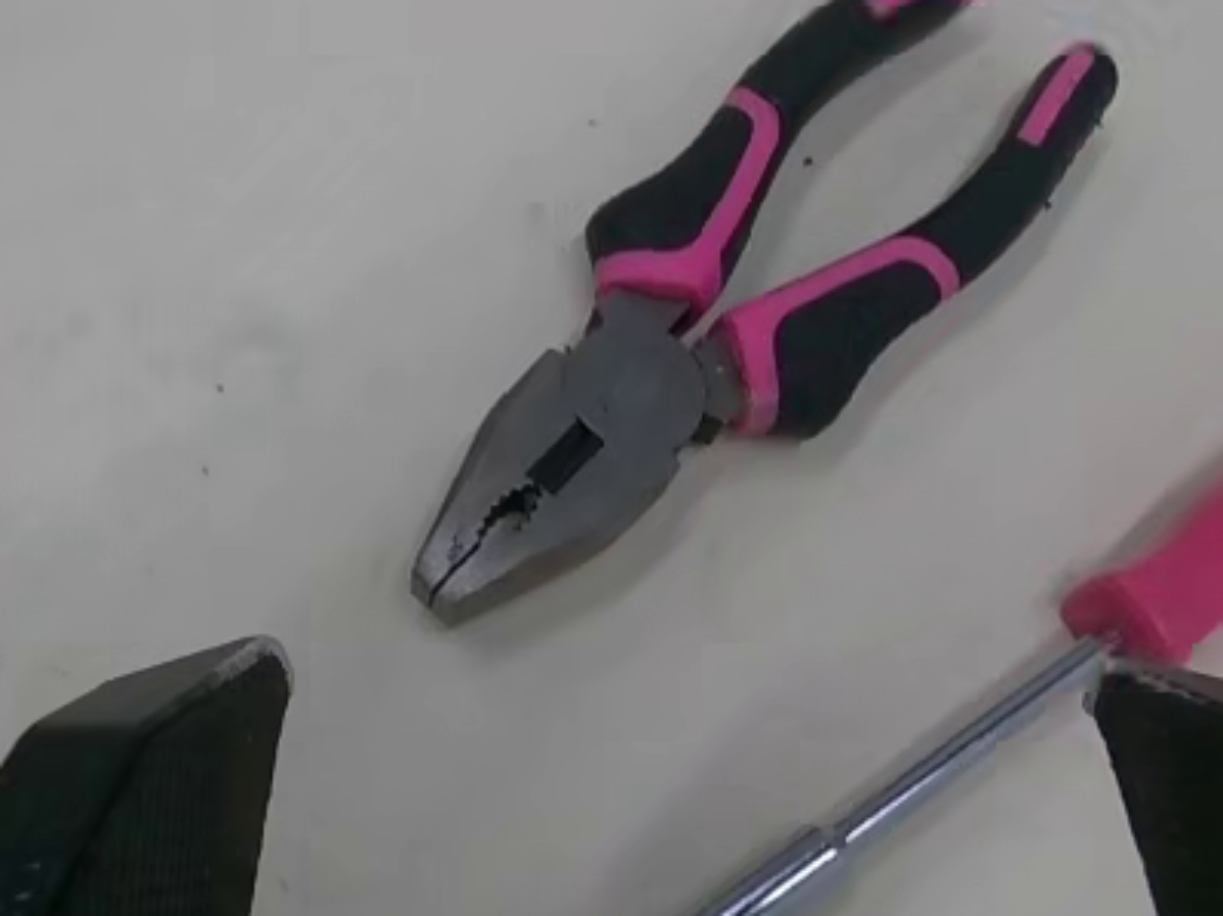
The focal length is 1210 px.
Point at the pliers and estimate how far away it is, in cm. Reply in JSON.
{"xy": [574, 454], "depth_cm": 16.8}
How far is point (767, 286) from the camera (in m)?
0.20
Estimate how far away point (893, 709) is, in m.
0.18
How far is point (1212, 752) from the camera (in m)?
0.08
